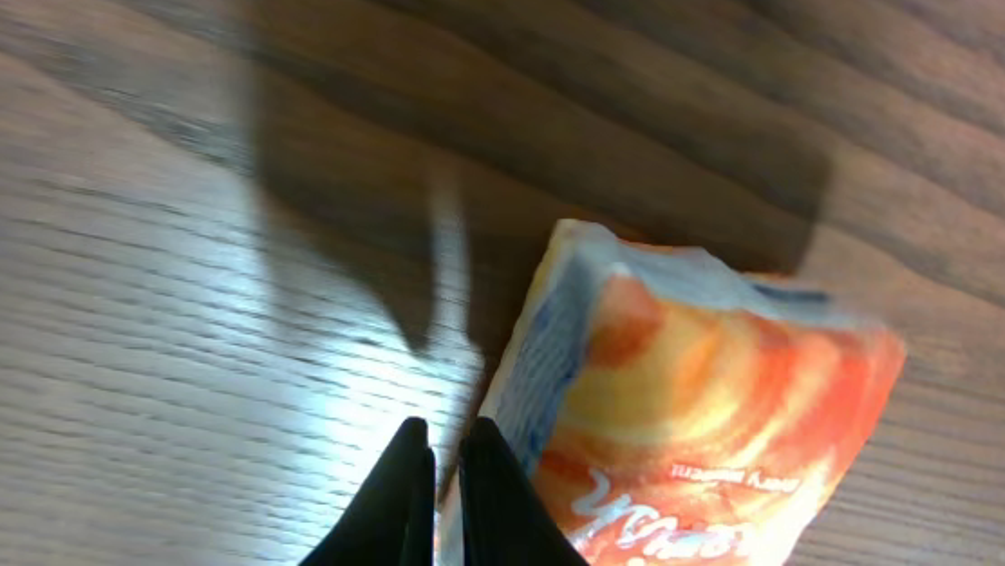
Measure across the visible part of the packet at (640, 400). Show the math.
Real size ≈ 5.9 cm
Endpoints: (508, 346), (838, 482)
Size in the image = √((838 − 508)² + (482 − 346)²) = 357 px
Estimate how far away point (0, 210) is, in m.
0.094
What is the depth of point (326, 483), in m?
0.118
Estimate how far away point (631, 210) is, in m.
0.101
